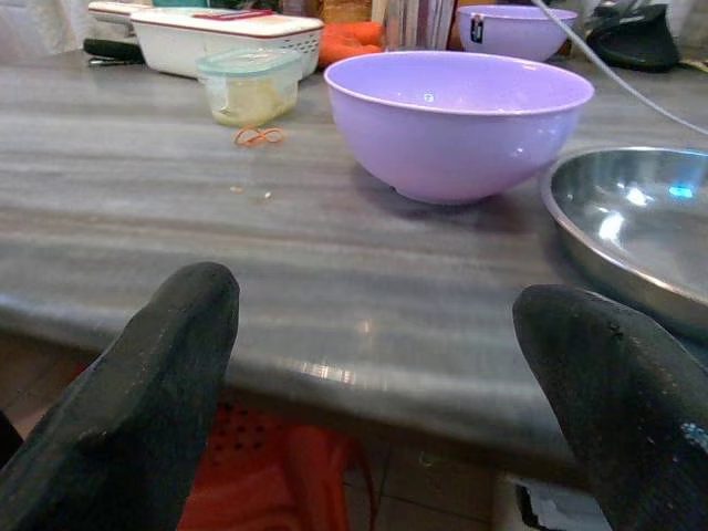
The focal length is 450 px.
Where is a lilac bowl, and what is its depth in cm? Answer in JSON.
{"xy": [450, 127], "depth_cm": 19.7}
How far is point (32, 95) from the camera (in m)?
0.419
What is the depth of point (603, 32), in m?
0.583
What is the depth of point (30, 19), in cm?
91.1
